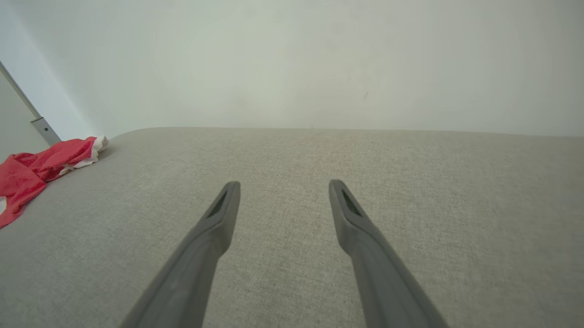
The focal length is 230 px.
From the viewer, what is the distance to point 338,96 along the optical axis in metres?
0.45

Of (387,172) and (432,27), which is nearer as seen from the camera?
(387,172)

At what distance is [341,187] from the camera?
10.1cm

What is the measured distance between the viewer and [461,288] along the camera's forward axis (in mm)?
120

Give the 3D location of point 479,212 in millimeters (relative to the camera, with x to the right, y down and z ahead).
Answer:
(137, 23, 157)

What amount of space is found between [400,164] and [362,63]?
0.883 ft

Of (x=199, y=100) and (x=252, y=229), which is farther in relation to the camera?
(x=199, y=100)

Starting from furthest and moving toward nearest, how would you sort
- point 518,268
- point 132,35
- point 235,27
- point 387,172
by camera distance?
point 132,35, point 235,27, point 387,172, point 518,268

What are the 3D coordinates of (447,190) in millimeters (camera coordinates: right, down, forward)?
(128, 8, 180)

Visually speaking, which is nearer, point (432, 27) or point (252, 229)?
point (252, 229)

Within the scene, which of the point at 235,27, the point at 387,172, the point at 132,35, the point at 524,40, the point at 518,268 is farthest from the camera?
the point at 132,35

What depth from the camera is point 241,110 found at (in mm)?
562

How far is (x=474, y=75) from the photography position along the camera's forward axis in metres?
0.35

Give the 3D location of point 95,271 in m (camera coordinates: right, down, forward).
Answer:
(-0.163, 0.076, 0.176)

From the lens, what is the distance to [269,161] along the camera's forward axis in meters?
0.26

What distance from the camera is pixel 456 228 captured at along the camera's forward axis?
0.492ft

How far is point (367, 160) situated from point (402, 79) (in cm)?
25.1

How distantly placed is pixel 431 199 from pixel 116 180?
1.198 ft

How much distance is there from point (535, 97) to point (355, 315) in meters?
0.46

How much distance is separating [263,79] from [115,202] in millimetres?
377

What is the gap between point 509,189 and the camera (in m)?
0.17

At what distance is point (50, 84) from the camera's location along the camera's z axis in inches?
31.60

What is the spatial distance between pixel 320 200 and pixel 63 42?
101.9 cm
